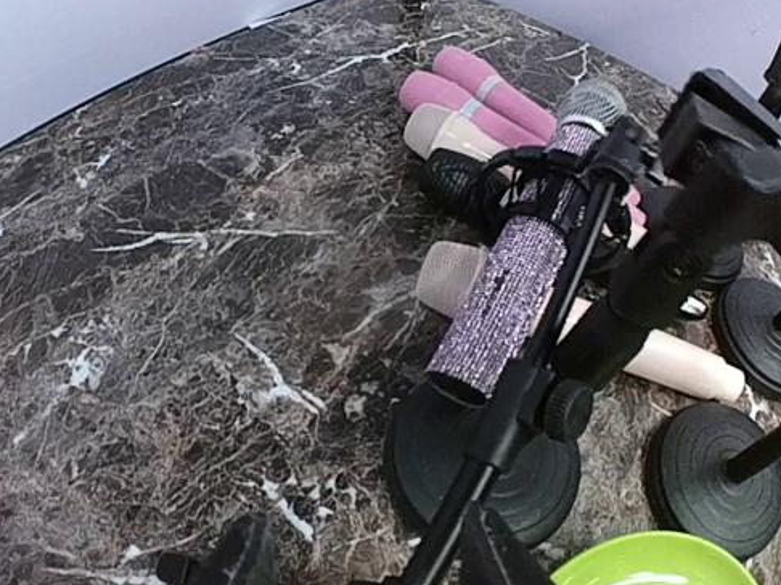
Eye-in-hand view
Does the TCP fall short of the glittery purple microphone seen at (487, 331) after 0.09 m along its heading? Yes
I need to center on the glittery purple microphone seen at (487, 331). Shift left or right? Right
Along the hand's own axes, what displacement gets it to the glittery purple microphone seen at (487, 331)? Right 0.059 m, down 0.051 m, forward 0.149 m
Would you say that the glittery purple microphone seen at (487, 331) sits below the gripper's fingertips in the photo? No
